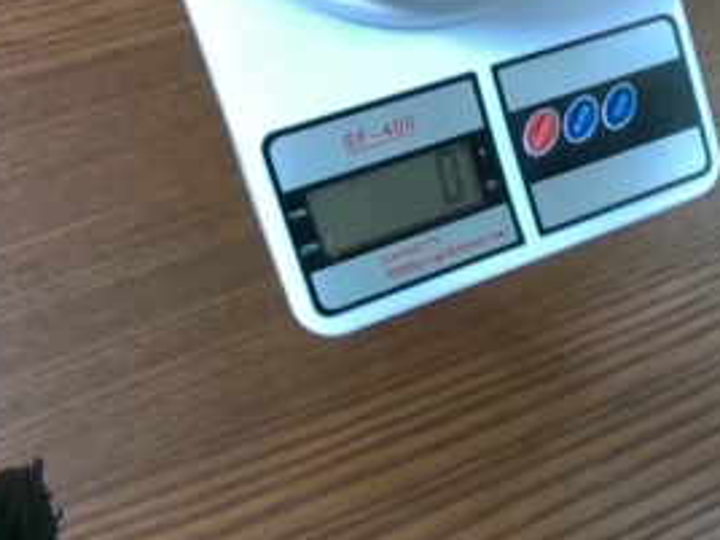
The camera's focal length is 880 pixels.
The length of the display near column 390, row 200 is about 0.050 m.
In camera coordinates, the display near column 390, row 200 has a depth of 0.257 m.
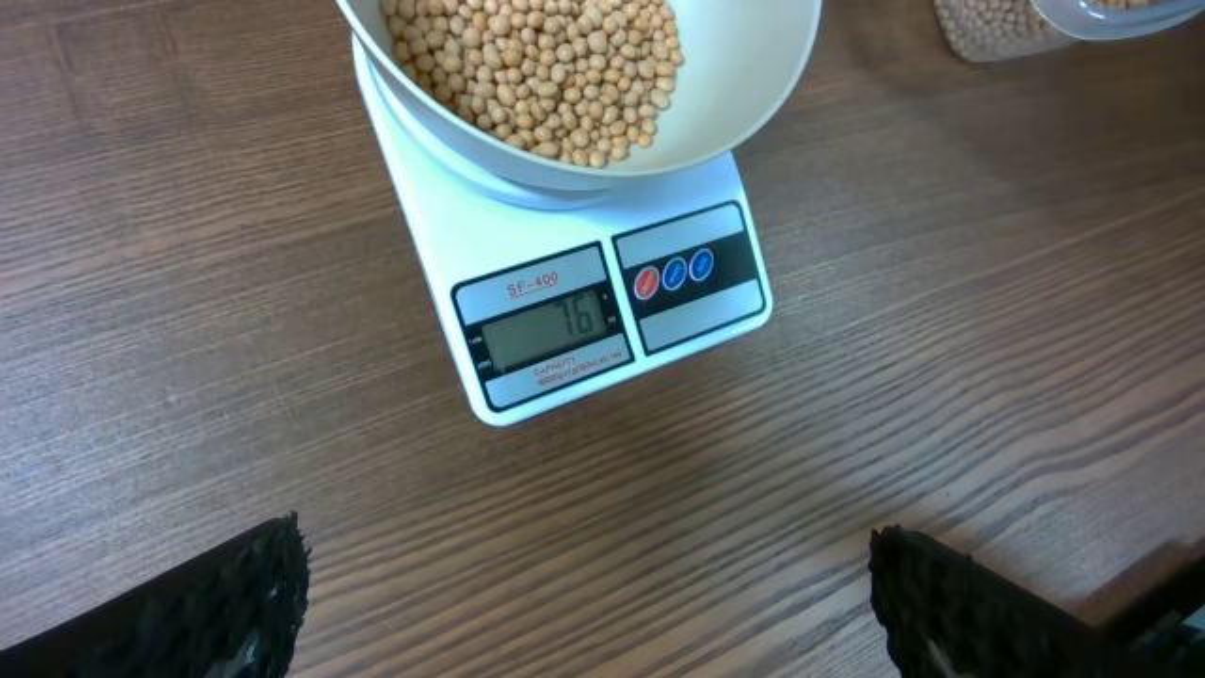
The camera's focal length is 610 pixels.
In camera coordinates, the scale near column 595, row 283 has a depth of 0.265 m.
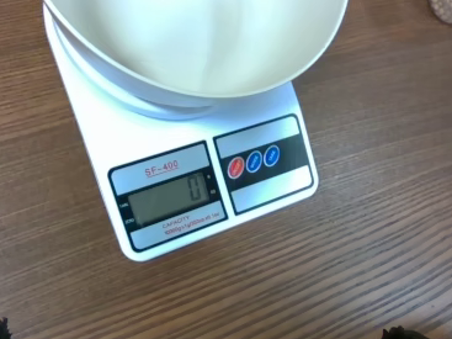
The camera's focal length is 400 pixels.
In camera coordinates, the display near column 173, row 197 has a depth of 0.258 m.
